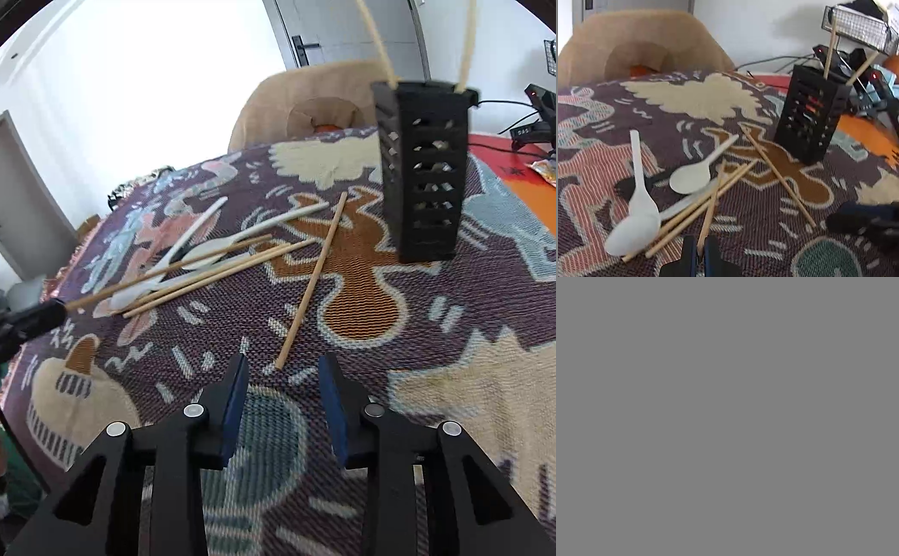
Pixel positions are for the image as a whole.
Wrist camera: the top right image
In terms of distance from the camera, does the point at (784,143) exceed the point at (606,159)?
Yes
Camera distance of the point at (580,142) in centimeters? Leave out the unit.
28.8
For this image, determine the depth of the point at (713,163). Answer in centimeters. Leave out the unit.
29.8
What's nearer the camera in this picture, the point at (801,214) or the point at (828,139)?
point at (801,214)
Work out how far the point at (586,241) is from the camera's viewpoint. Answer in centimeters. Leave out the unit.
16.9
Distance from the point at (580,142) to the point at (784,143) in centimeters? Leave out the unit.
29.3
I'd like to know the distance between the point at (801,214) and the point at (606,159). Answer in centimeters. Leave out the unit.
23.5
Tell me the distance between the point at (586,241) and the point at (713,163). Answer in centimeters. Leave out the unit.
17.4
